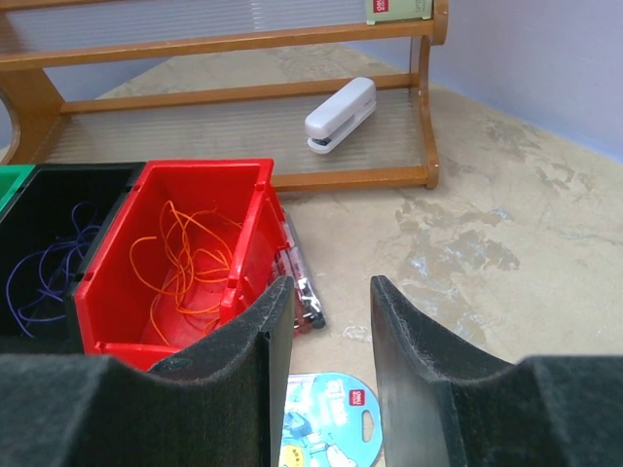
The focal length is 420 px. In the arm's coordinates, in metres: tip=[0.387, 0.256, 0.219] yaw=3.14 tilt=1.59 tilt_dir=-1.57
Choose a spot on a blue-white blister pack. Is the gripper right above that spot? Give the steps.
Blue-white blister pack: pixel (329, 401)
Going straight down, the gripper lands at: (363, 439)
Offset right in the picture: about -0.024 m
Offset up in the picture: about 0.027 m
Picture right, in the arm's axes = (cos(yaw), sin(yaw)) = (cos(3.14), sin(3.14)) = (-1.000, 0.002)
Picture up, in the arm's axes = (-sin(yaw), cos(yaw)) = (-0.002, -1.000)
Move = offset right * picture right + offset up * picture up = -0.024 * (-1.000, 0.002) + 0.027 * (-0.002, -1.000) = (0.024, -0.027) m
New position = tip + move = (0.387, 0.256) + (0.024, -0.027) = (0.411, 0.229) m
Distance to move = sqrt(0.024^2 + (-0.027)^2) = 0.036 m
Lined up (within 0.02 m)? 0.036 >= 0.02, so no
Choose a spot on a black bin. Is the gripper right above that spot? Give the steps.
Black bin: pixel (34, 252)
Going straight down, the gripper lands at: (363, 439)
Offset right in the picture: about -0.296 m
Offset up in the picture: about 0.157 m
Picture right, in the arm's axes = (cos(yaw), sin(yaw)) = (cos(3.14), sin(3.14)) = (-1.000, 0.002)
Picture up, in the arm's axes = (-sin(yaw), cos(yaw)) = (-0.002, -1.000)
Move = offset right * picture right + offset up * picture up = -0.296 * (-1.000, 0.002) + 0.157 * (-0.002, -1.000) = (0.296, -0.158) m
New position = tip + move = (0.387, 0.256) + (0.296, -0.158) = (0.683, 0.098) m
Distance to move = sqrt(0.296^2 + (-0.158)^2) = 0.336 m
Lined up (within 0.02 m)? 0.336 >= 0.02, so no
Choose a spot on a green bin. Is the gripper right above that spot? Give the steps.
Green bin: pixel (5, 177)
Going straight down, the gripper lands at: (363, 439)
Offset right in the picture: about -0.334 m
Offset up in the picture: about 0.223 m
Picture right, in the arm's axes = (cos(yaw), sin(yaw)) = (cos(3.14), sin(3.14)) = (-1.000, 0.002)
Picture up, in the arm's axes = (-sin(yaw), cos(yaw)) = (-0.002, -1.000)
Move = offset right * picture right + offset up * picture up = -0.334 * (-1.000, 0.002) + 0.223 * (-0.002, -1.000) = (0.334, -0.224) m
New position = tip + move = (0.387, 0.256) + (0.334, -0.224) = (0.721, 0.032) m
Distance to move = sqrt(0.334^2 + (-0.224)^2) = 0.402 m
Lined up (within 0.02 m)? 0.402 >= 0.02, so no
